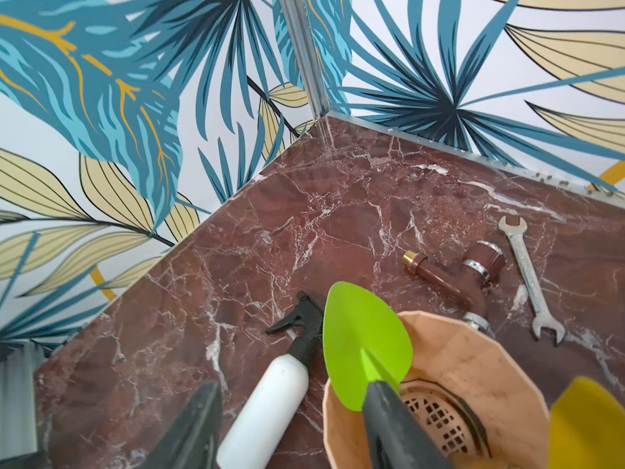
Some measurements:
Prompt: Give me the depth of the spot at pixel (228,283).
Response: approximately 46.6 cm

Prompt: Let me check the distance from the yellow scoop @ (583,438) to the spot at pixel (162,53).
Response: approximately 59.2 cm

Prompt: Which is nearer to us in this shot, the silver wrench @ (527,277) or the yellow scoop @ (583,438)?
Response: the yellow scoop

